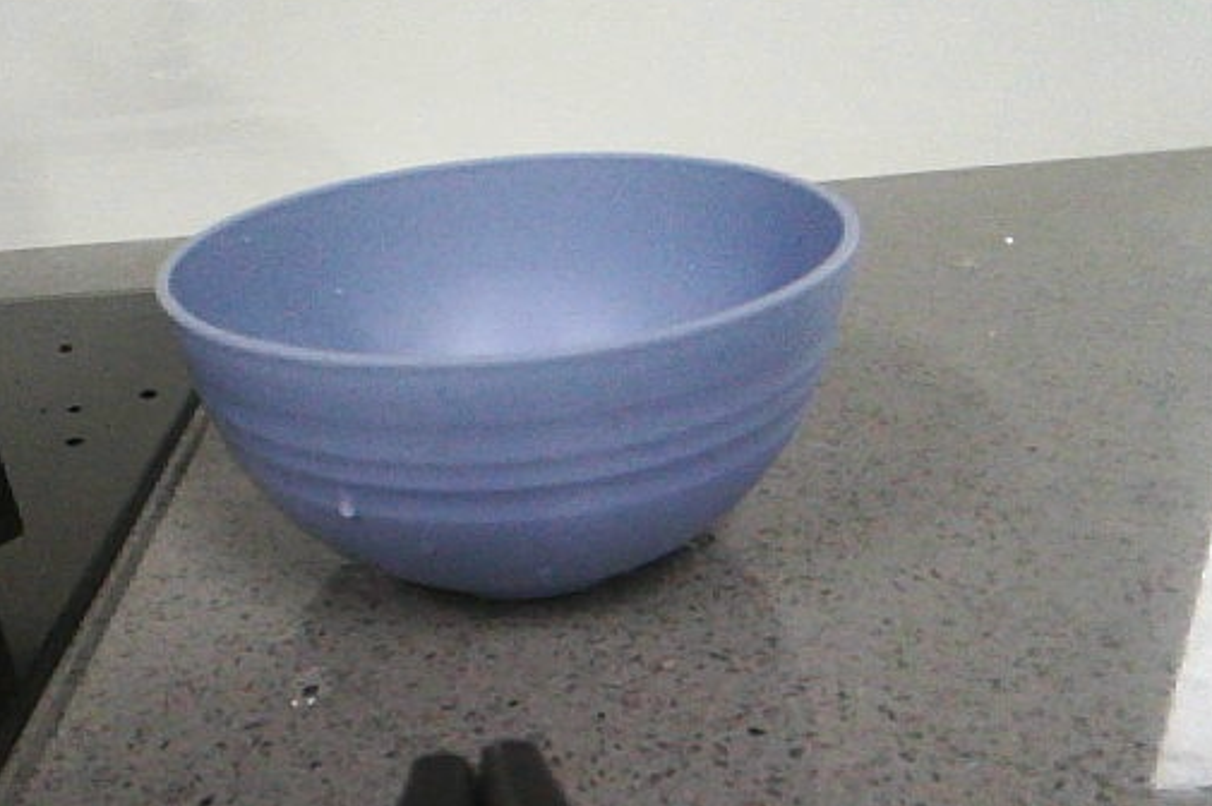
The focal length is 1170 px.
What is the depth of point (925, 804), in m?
0.20
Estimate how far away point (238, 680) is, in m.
0.24
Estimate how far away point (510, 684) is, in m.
0.24
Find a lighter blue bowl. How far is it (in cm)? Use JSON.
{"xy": [505, 377], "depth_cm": 19.4}
